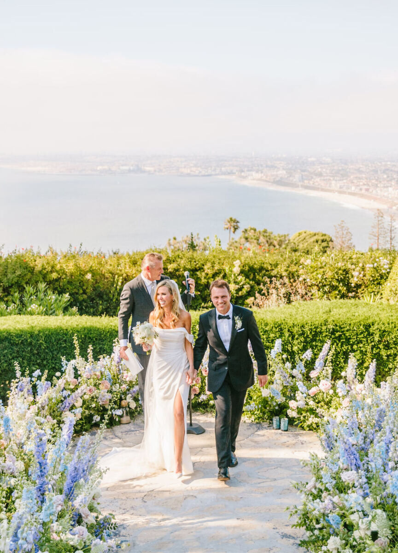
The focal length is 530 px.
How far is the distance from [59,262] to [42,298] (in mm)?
866

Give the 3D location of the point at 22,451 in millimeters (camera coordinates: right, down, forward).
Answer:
(-1182, 1173, 3547)

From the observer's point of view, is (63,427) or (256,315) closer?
(63,427)

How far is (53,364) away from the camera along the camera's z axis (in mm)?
6289

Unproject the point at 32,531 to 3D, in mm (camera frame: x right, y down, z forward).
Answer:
(-859, 1317, 2736)

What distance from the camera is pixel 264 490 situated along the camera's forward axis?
435cm

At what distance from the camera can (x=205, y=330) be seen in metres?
4.63

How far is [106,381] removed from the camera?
5777 mm

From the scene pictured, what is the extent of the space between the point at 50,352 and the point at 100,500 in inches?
95.1

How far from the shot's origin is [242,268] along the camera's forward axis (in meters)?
9.33

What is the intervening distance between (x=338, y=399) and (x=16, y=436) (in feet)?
10.4

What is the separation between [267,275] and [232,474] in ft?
17.2

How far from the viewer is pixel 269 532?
3.71 m

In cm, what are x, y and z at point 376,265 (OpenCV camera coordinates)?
(308, -19, 919)

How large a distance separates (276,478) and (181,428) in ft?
3.03

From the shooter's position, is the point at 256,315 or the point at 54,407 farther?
the point at 256,315

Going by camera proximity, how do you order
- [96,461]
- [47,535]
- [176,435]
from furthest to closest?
1. [176,435]
2. [96,461]
3. [47,535]

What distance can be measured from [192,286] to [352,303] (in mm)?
2629

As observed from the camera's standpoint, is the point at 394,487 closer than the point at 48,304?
Yes

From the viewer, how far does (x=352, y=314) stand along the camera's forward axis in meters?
6.20

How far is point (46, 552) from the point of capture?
9.04 ft

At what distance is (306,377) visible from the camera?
6.37 m

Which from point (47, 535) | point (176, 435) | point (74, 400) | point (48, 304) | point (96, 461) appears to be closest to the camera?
point (47, 535)
